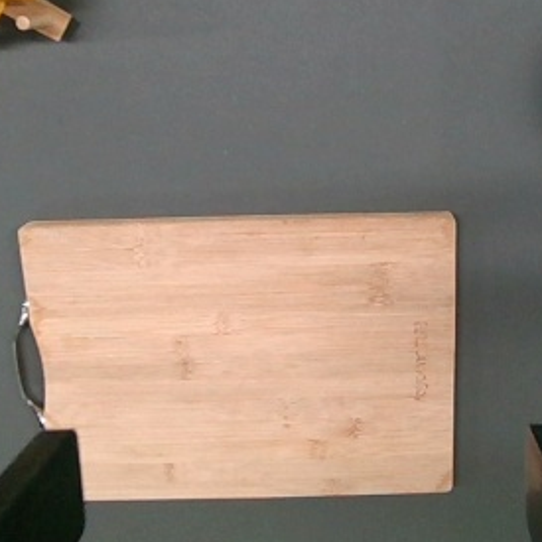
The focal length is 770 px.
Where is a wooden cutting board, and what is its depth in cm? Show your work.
Location: (245, 355)
Endpoints: (43, 362), (455, 352)
Size in pixels = sqrt((455 - 43)^2 + (362 - 352)^2) = 412 px
Physical size: about 32.5 cm
Distance from the camera = focal length * physical size / size in pixels = 770 * 32.5 / 412 = 60.7 cm
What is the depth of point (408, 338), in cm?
59.8
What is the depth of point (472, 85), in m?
0.565
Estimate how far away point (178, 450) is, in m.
0.621
